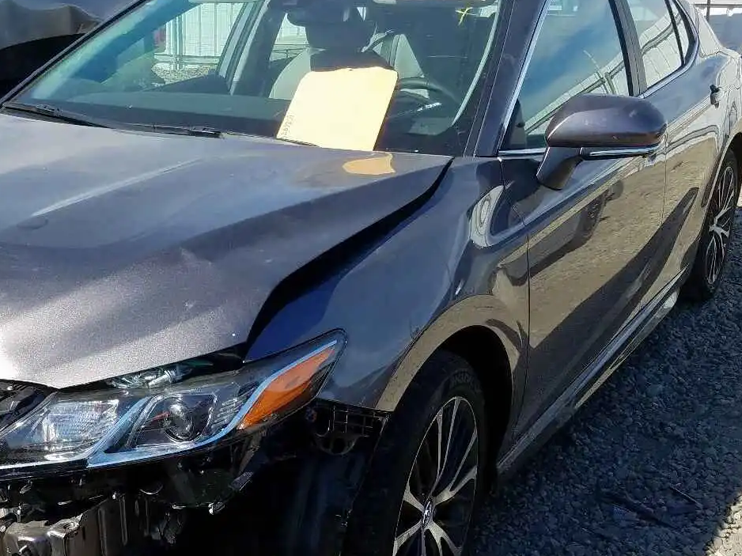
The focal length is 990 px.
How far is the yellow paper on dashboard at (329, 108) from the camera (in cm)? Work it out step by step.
Endpoints: (277, 136), (397, 73)
Physical span ≈ 39.1 cm
Span in the image = sqrt((397 - 277)^2 + (136 - 73)^2) = 136 px
Depth = focal length * physical span / span in the image = 990 * 39.1 / 136 = 284.6 cm
